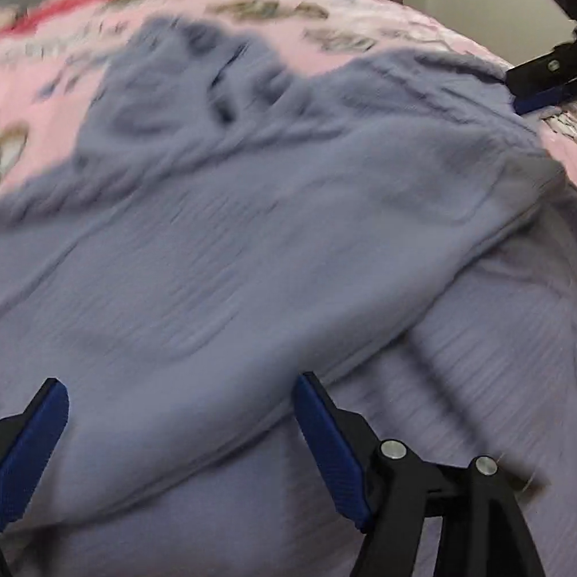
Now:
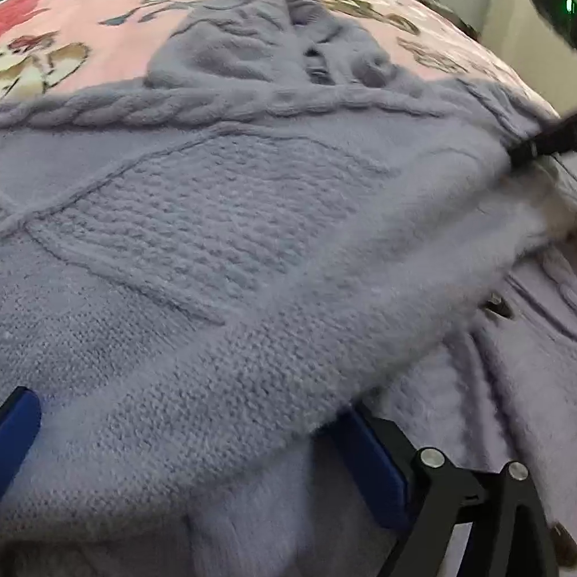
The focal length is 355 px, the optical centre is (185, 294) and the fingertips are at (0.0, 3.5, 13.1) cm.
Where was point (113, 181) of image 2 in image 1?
[64, 260]
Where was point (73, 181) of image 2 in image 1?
[35, 265]
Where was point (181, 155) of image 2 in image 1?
[111, 227]
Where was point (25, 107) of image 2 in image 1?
out of view
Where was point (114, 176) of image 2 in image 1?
[64, 255]
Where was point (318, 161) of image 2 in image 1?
[220, 206]
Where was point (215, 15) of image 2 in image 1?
[123, 74]
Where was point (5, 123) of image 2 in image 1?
out of view
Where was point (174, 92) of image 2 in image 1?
[95, 172]
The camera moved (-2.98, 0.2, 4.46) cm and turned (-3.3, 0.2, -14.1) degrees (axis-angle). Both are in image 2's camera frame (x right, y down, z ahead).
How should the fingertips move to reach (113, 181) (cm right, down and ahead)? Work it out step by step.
Same point in image 1: (64, 260)
Lens distortion: too large to triangulate
Depth: about 13.7 cm
Right of the camera: about -3.0 cm
Down from the camera: about -4.6 cm
From the fingertips = (right, down, depth) - fingertips = (-3.0, -4.6, 13.7) - (0.0, 3.5, 13.1) = (-3.0, -8.1, 0.6) cm
Is that point where the fingertips would close? no
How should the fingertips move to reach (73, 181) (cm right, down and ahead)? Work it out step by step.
Same point in image 1: (35, 265)
Lens distortion: too large to triangulate
Depth: about 13.7 cm
Right of the camera: about -4.7 cm
Down from the camera: about -4.7 cm
From the fingertips = (right, down, depth) - fingertips = (-4.7, -4.7, 13.7) - (0.0, 3.5, 13.1) = (-4.7, -8.2, 0.6) cm
Is that point where the fingertips would close? no
